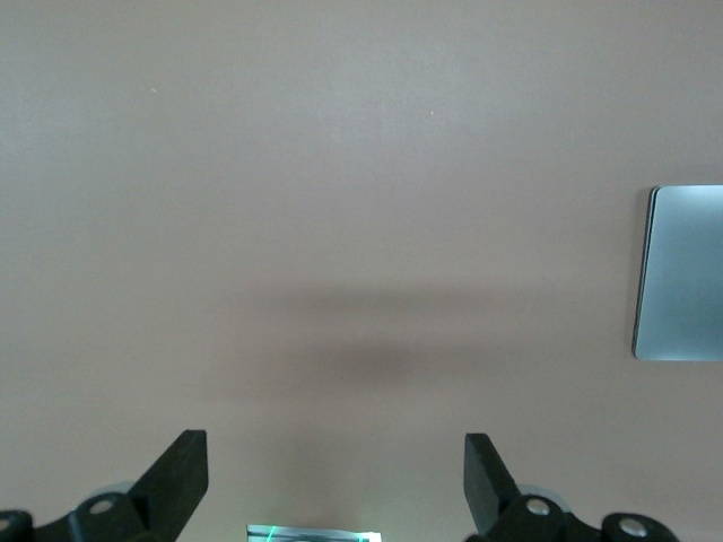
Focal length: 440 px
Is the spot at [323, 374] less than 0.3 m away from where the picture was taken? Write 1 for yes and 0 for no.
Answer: 0
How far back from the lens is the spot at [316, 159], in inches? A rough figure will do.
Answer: 20
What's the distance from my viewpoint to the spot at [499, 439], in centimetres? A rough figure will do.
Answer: 57
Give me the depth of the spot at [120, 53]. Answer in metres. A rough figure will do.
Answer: 0.50
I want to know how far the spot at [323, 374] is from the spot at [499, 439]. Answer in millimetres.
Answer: 246
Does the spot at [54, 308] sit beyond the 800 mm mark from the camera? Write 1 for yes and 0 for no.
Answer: 0
